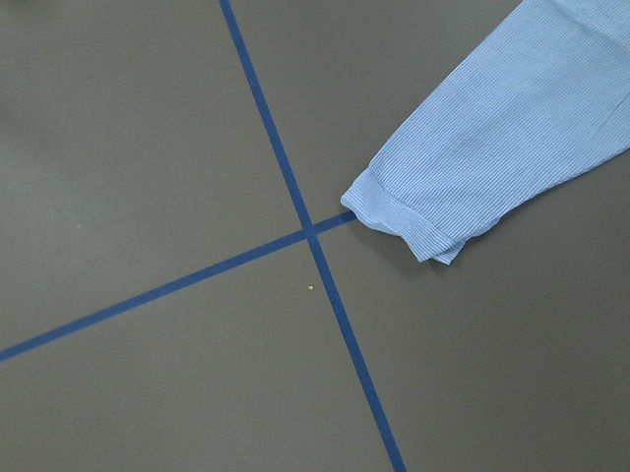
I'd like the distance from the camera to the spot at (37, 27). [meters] Estimated at 0.51 meters.
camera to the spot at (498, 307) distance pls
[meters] I'd say 0.40 meters.
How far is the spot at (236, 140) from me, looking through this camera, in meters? Its depth is about 0.46 meters.
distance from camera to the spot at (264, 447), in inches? It's roughly 16 inches from the lens.
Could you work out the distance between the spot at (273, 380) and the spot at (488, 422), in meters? 0.19 meters or so.
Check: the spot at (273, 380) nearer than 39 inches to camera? yes
